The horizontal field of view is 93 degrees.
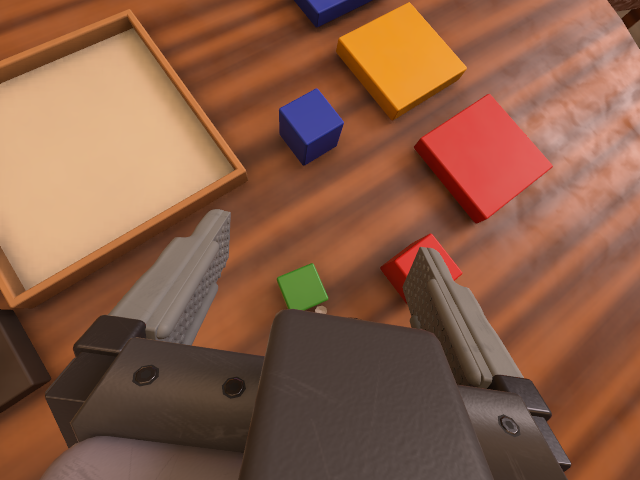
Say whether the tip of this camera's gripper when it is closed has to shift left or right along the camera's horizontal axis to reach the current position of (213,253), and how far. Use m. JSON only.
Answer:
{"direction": "left", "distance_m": 0.043}

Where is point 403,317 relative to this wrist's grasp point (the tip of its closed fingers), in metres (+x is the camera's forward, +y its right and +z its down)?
(0.128, 0.077, 0.067)

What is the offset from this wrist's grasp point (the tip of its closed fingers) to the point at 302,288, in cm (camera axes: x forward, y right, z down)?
(9.4, -1.6, 3.4)

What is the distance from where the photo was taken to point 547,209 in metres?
0.332

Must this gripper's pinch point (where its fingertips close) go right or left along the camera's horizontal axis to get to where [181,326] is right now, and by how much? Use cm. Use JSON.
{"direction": "left", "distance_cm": 4.9}

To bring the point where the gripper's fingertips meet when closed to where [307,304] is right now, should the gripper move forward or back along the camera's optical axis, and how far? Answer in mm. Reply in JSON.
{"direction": "forward", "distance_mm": 91}

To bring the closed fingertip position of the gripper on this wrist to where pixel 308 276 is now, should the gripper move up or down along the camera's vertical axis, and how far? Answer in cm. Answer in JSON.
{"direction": "down", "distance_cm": 2.4}

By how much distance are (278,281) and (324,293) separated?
0.039 meters

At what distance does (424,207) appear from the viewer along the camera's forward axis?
0.315 metres

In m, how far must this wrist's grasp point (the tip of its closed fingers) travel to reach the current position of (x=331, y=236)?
0.139

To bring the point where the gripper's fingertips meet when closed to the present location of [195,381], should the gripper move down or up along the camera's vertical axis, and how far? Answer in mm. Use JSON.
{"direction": "down", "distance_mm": 23}

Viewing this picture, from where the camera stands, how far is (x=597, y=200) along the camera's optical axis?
34.2 cm

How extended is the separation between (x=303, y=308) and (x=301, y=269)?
32 millimetres

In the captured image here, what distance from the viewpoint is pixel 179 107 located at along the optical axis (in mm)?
300

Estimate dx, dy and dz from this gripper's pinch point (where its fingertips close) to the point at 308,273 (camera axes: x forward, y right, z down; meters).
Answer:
(0.097, -0.011, 0.022)

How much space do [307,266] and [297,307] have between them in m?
0.035

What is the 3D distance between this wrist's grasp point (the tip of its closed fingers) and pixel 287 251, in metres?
0.134

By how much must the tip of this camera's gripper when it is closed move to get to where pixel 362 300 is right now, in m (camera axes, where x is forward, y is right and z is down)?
(0.128, 0.039, 0.051)

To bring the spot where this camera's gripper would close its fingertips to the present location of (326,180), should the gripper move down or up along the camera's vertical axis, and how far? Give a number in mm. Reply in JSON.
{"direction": "up", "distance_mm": 67}

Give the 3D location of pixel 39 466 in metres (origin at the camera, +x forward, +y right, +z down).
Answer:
(0.229, -0.211, 0.170)
